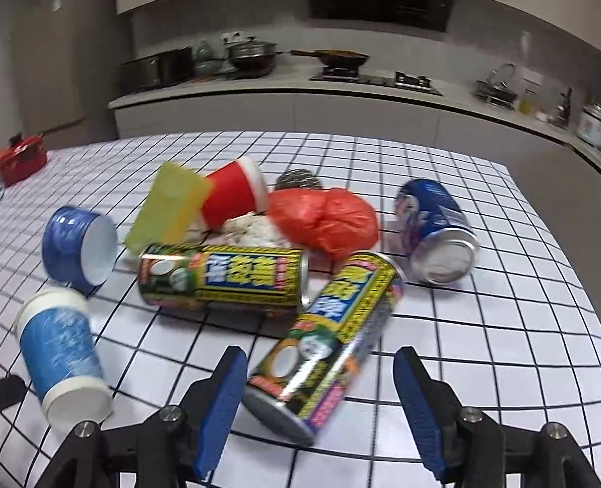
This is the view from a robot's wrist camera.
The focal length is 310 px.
1. Guess how far the Pepsi can @ 437,233 is from the lens. Measure in millimeters. Number only.
226
2. Which is nearer in depth, the spot at pixel 215,94 or the red cup @ 235,193?
red cup @ 235,193
3. Which one is deeper in the image, the blue paper cup @ 58,354 or the green sponge @ 169,210?
green sponge
4. What's the depth of the blue tub @ 78,248 in this frame (millimeters)? Number only.
221
5. From where the camera stands, is the kitchen counter @ 366,87 or the spot at pixel 180,414 closer?
spot at pixel 180,414
6. Is the red bag @ 326,221 set back farther from the camera than the yellow-green drink can @ 326,344? (Y/N)
Y
7. How distant is the kitchen counter @ 366,87 from the red bag @ 326,221 (millimeters)? Number only.
1442
8. Along the viewing direction, how far away is the spot at pixel 354,461 (millimeters)? Number only.
145
